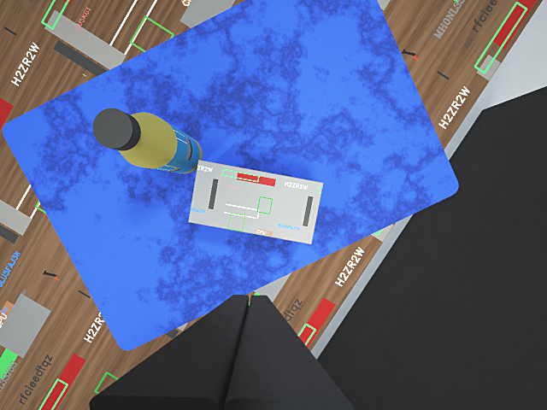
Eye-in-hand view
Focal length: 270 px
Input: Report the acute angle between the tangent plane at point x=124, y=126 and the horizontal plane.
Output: 0 degrees
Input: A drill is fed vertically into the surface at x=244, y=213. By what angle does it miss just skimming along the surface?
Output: 90 degrees
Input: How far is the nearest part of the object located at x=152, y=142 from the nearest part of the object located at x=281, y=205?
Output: 1.3 centimeters
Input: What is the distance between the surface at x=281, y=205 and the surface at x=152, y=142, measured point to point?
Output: 14.6 centimeters
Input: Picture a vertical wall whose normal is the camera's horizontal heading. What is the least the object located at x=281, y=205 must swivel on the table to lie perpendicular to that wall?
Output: 77 degrees
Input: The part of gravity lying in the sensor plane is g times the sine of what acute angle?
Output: 4 degrees
